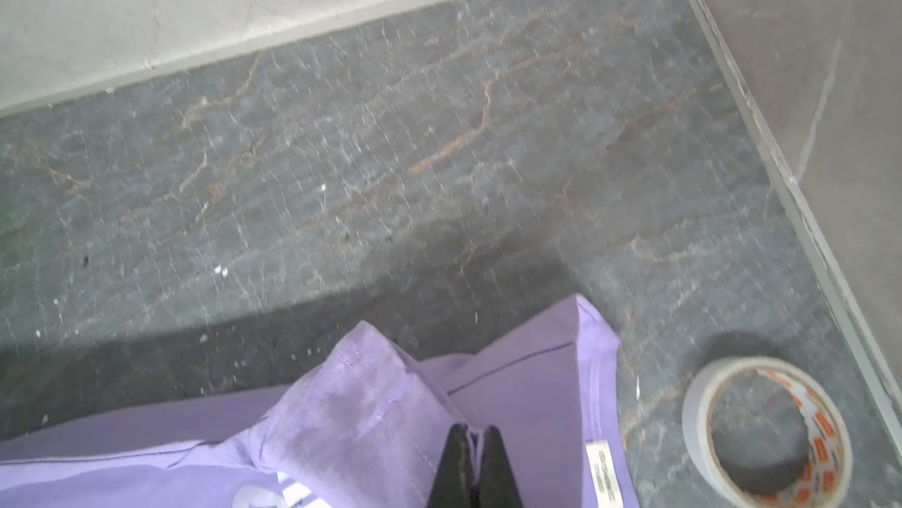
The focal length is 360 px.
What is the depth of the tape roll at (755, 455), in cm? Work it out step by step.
Physical size ≈ 9.1 cm
Endpoints: (726, 497), (811, 378)
Size in the image = √((811 − 726)² + (497 − 378)²) = 146 px
Distance = focal length × physical size / size in the image = 360 × 9.1 / 146 = 22.4 cm
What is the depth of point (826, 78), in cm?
29.2
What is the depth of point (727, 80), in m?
0.321
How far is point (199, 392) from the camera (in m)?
0.288
